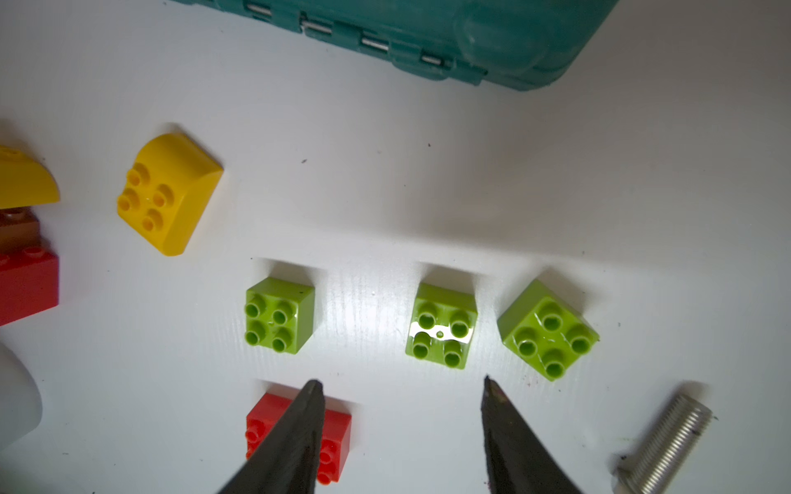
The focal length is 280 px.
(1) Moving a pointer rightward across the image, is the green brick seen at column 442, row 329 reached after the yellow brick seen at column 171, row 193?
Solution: yes
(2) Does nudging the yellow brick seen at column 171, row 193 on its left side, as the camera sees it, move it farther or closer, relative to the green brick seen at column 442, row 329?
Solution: closer
